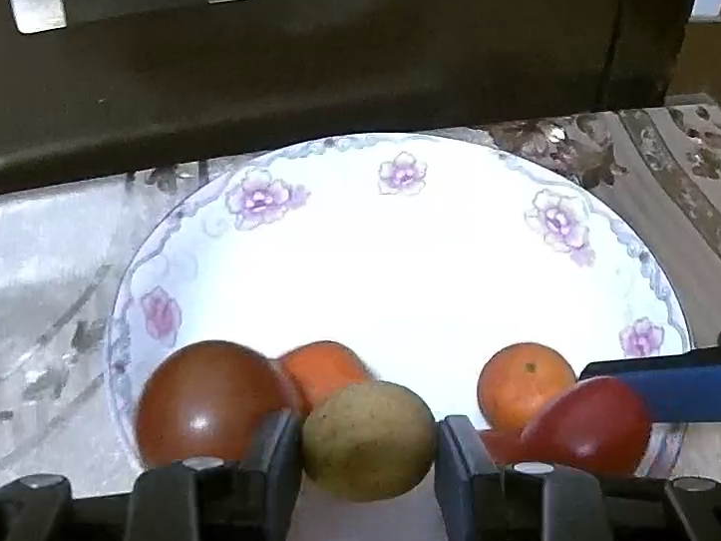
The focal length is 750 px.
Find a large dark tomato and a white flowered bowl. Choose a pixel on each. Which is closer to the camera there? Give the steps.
Large dark tomato: pixel (210, 395), depth ≈ 16.8 cm
White flowered bowl: pixel (415, 252), depth ≈ 27.5 cm
Compare the depths: 16.8 < 27.5
Closer: large dark tomato
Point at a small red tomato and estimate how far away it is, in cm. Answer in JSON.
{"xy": [598, 422], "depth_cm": 16.4}
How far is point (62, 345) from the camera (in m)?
0.246
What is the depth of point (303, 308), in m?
0.256
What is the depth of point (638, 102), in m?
0.376
